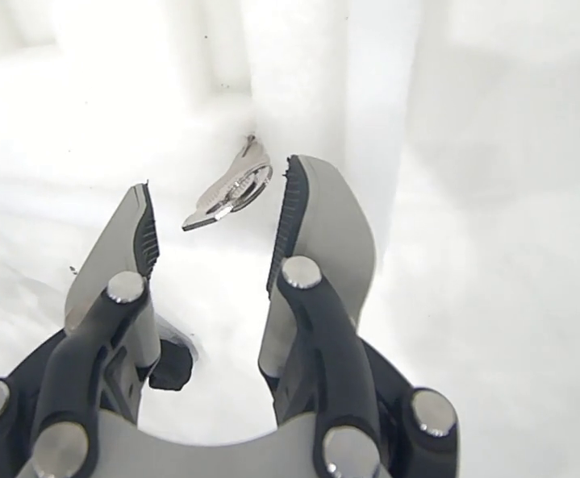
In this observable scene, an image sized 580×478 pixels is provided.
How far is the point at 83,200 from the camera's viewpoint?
171 millimetres

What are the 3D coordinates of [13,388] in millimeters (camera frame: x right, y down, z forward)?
(-51, 28, 66)

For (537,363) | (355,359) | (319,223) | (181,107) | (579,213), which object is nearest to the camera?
(355,359)

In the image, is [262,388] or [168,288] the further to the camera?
[262,388]

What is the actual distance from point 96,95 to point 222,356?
22.6cm

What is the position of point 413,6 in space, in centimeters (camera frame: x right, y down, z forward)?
(3.1, -5.7, 9.3)

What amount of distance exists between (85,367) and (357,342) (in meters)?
0.052

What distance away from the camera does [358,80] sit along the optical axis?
10.9cm

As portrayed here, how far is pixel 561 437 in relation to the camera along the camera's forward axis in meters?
0.257

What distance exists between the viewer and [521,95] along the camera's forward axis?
0.443ft

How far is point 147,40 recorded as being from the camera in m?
0.115

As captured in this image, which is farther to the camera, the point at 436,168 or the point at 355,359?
the point at 436,168

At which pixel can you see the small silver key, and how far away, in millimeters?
(231, 193), 111 millimeters

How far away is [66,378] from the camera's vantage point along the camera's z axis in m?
0.065

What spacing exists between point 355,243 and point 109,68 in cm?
10.5

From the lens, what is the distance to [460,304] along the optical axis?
0.206 meters

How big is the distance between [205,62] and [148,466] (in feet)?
0.364

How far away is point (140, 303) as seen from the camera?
0.266 ft
